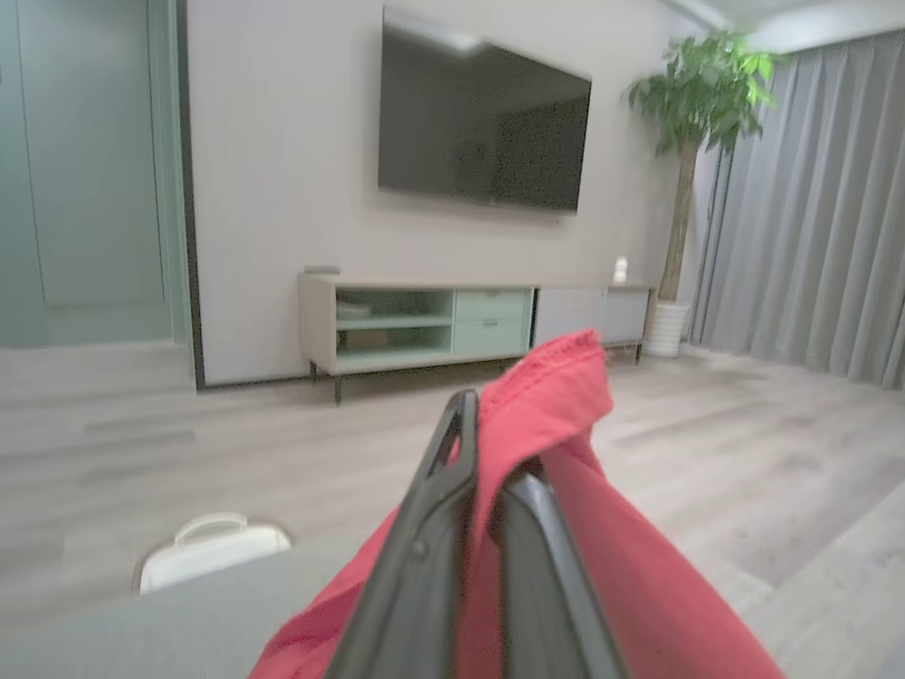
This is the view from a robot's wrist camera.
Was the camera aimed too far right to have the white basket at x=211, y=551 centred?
Yes.
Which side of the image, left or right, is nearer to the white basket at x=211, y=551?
Left.
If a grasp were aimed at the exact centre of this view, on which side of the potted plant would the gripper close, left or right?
Left.
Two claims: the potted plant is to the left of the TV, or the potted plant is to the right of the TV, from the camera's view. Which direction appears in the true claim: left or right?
Right.
